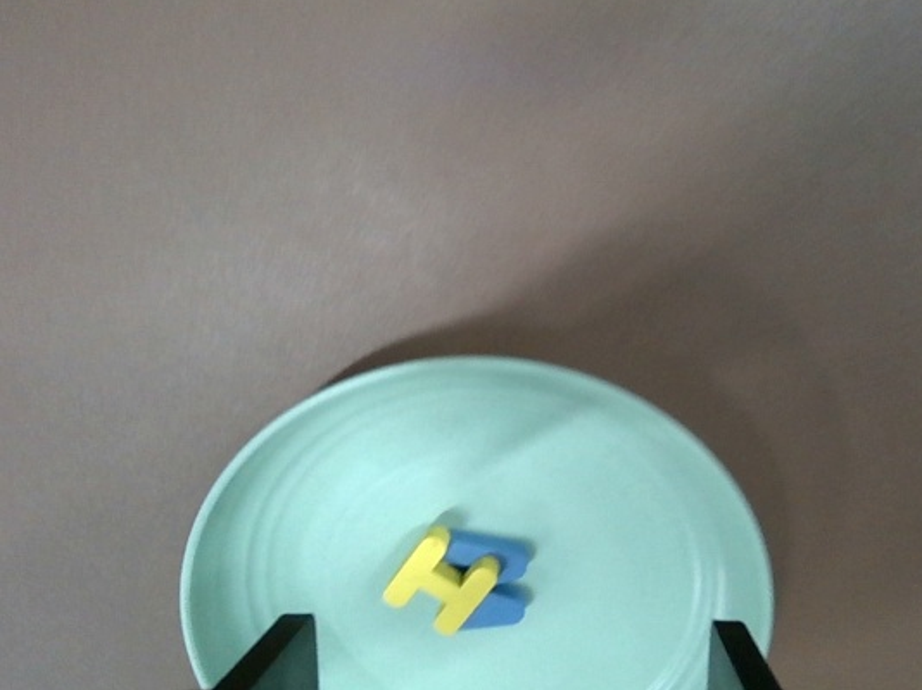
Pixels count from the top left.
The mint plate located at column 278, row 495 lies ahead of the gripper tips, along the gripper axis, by 2.4 inches.
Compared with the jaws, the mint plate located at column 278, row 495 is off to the left.
